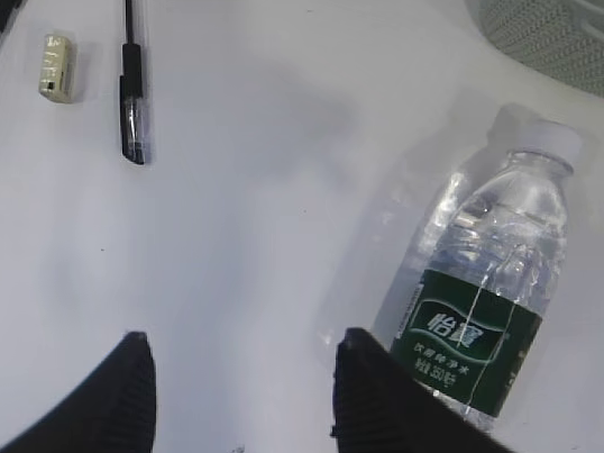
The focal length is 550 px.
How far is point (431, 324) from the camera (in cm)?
27.1
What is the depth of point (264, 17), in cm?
32.3
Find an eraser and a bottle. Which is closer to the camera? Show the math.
Eraser: pixel (57, 66), depth ~ 29.8 cm
Bottle: pixel (481, 308), depth ~ 26.2 cm
Compare the depths: 26.2 < 29.8
Answer: bottle
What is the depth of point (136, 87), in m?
0.313
